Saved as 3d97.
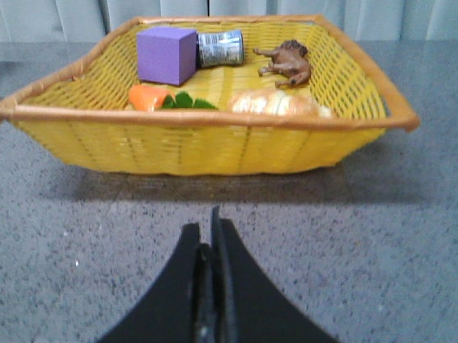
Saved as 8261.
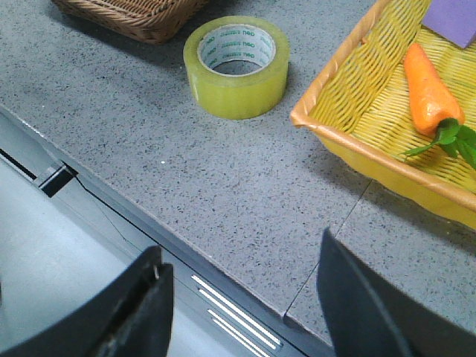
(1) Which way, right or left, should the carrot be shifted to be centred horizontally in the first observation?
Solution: Right
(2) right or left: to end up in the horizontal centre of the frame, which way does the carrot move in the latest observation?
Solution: Left
